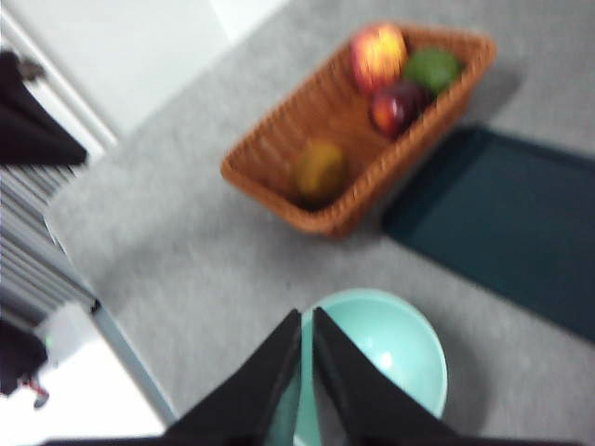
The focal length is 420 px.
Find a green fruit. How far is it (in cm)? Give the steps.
Pixel: (432, 68)
Edge pixels: (422, 85), (444, 50)
Apparent size = sqrt((444 - 422)**2 + (85 - 50)**2) = 41 px
Real size ~ 4.7 cm
Depth = focal length * real size / apparent size = 420 * 4.7 / 41 = 48.1 cm
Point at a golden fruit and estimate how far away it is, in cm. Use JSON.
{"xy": [321, 171], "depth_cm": 44.2}
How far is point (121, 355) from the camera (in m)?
0.449
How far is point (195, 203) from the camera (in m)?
0.557
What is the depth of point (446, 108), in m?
0.417
